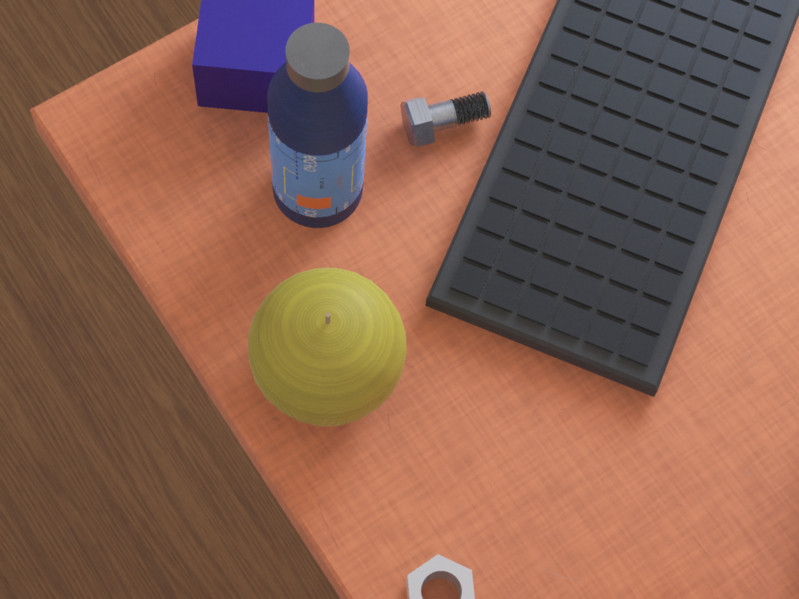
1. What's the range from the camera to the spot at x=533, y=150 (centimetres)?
95.2
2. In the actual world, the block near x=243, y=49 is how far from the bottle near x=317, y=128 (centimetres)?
11.1
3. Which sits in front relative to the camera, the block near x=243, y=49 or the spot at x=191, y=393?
block near x=243, y=49
